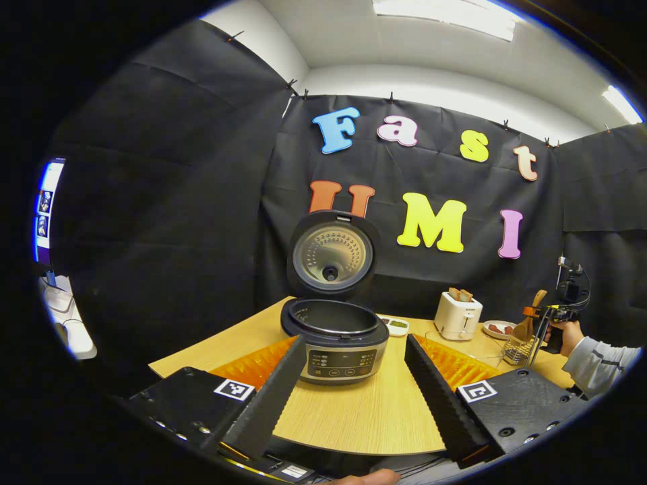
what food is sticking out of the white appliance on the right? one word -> bread
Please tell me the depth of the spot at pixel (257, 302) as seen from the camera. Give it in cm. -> 108.2
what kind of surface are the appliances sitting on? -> a light wooden table
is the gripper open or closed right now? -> it's open
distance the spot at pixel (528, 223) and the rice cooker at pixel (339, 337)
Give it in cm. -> 105.7
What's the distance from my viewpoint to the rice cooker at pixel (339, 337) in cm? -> 36.3
